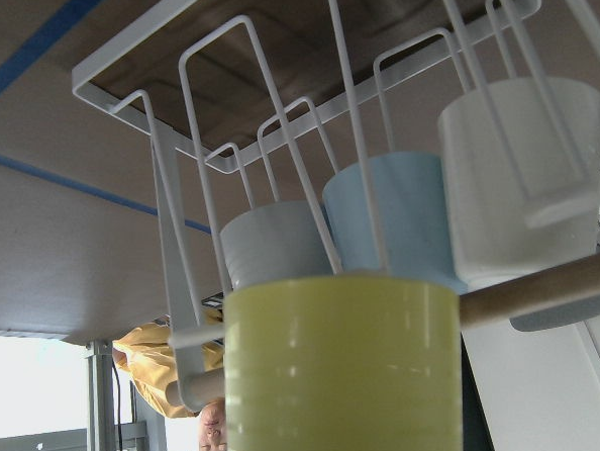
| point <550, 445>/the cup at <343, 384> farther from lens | point <550, 445> |
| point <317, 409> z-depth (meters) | 0.10 |
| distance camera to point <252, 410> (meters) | 0.11 |
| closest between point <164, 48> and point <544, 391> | point <164, 48> |
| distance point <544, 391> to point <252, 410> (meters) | 2.37 |
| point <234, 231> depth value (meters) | 0.27 |
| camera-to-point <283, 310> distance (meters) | 0.11 |
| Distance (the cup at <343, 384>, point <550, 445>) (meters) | 2.40 |
